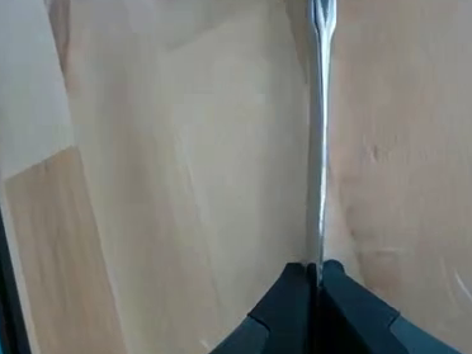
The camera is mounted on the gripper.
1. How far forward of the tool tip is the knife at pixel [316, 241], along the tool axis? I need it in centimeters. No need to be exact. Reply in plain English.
Counting only the direction the gripper points, the knife at pixel [316, 241] is ahead of the jaw tips by 1 cm.
